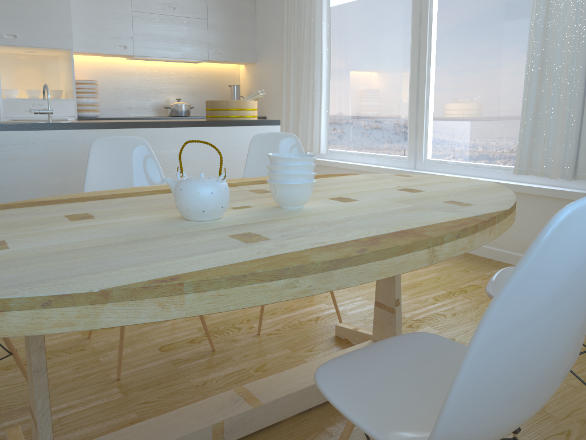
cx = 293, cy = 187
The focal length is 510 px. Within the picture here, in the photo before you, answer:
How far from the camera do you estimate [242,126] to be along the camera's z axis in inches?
137

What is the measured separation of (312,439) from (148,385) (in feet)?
2.23

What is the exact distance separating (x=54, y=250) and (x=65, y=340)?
1.42m

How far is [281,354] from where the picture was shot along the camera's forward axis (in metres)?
2.14

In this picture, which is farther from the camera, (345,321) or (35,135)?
(35,135)

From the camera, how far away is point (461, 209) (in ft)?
4.88

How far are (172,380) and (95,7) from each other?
392 centimetres

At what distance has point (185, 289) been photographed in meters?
0.87

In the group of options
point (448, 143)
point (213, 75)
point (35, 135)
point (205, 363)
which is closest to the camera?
point (205, 363)

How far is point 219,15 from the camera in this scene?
17.8 ft

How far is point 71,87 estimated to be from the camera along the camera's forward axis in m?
4.57

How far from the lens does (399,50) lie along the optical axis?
4142mm

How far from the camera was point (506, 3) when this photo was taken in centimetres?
336

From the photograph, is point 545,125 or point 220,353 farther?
point 545,125

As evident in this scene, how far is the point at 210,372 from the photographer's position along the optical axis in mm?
1993

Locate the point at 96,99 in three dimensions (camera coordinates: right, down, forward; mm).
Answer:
(-1915, -862, 4935)

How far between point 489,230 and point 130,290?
3.17 ft

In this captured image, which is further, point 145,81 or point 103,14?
point 145,81

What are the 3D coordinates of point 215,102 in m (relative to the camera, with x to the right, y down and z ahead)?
(-0.54, -0.60, 3.55)

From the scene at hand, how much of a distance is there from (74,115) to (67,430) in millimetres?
3470

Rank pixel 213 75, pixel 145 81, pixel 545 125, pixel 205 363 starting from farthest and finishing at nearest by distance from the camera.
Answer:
pixel 213 75, pixel 145 81, pixel 545 125, pixel 205 363

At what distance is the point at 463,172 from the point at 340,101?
1.51 m

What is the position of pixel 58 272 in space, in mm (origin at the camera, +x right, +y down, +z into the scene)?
(-425, 153, 917)
